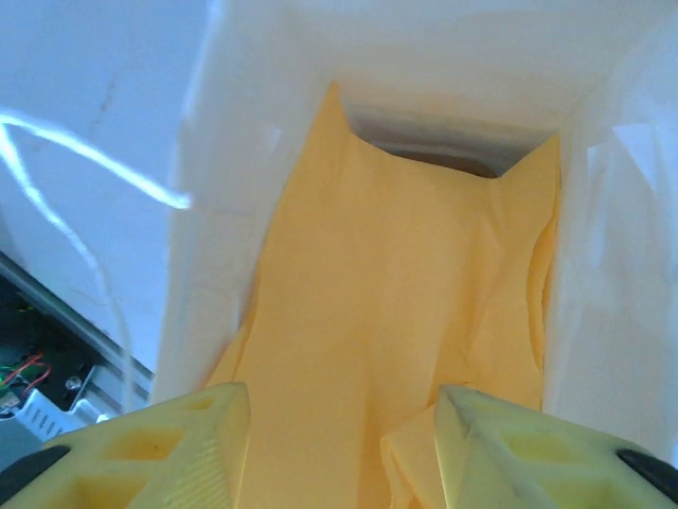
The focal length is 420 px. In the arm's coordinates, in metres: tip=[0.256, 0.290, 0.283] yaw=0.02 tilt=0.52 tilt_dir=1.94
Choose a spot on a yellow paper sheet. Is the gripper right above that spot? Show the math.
Yellow paper sheet: pixel (400, 285)
Spot straight below the gripper: (387, 323)
Gap right in the image ≈ 0.006 m
Gap up in the image ≈ 0.020 m
Image right, in the arm's axes = (cos(yaw), sin(yaw)) = (cos(0.02), sin(0.02)) = (1.000, 0.020)
Image up, in the arm's axes = (-sin(yaw), cos(yaw)) = (-0.020, 1.000)
Move = gap right × image right + gap up × image up = 0.006 × (1.000, 0.020) + 0.020 × (-0.020, 1.000) = (0.006, 0.020) m
Goal = tip + move = (0.256, 0.290) + (0.006, 0.020) = (0.262, 0.310) m
Length of the move = √(0.006² + 0.020²) = 0.021 m
Lined up (within 0.02 m)? 0.021 ≥ 0.02, so no
